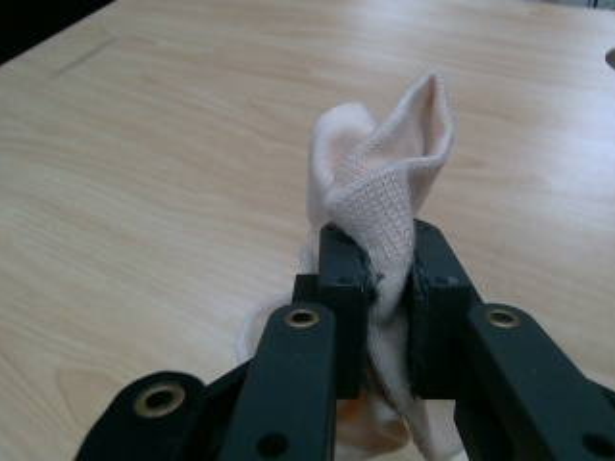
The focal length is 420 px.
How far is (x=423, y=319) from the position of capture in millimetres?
77

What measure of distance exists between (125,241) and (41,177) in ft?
0.349

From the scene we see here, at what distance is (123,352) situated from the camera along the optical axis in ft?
0.713

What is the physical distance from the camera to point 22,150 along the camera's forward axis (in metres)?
0.342

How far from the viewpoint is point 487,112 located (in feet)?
0.965

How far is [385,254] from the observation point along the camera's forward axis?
3.48 inches

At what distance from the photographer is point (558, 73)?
1.024ft

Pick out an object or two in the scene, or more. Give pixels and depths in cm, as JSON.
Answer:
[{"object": "pale pink sock", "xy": [379, 164], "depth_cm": 9.5}]

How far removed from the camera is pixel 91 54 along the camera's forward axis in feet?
1.415

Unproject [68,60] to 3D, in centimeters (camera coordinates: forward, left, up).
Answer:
(43.2, 23.5, 16.8)

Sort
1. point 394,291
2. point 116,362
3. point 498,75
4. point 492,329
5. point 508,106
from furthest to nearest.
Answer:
point 498,75
point 508,106
point 116,362
point 394,291
point 492,329

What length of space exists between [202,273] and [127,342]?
5.1 cm

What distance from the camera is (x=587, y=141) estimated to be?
26.2 cm

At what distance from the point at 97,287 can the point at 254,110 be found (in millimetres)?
172

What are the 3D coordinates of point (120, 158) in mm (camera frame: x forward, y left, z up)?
(319, 137, 53)

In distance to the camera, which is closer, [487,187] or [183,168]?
[487,187]

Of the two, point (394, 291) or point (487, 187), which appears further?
point (487, 187)

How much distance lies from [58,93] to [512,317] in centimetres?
43.5
